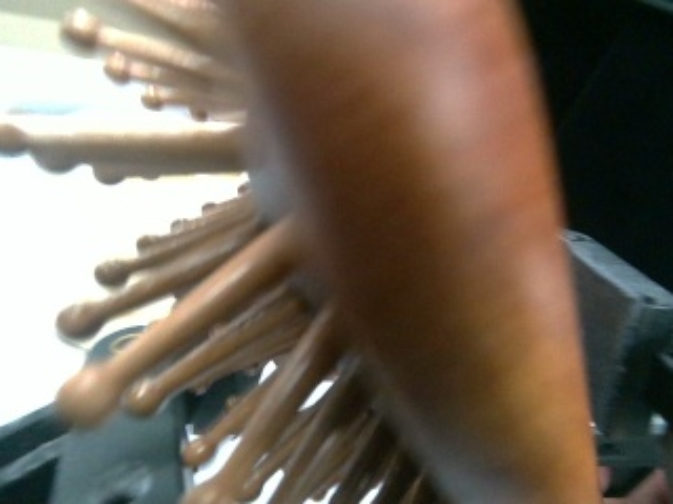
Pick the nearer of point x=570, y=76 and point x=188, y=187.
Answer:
Point x=188, y=187
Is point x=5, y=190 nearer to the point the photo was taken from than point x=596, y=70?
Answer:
Yes
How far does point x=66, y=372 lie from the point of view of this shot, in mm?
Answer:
223 millimeters
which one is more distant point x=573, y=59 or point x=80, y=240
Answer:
Point x=573, y=59
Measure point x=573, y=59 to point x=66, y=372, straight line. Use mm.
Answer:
1133 millimeters
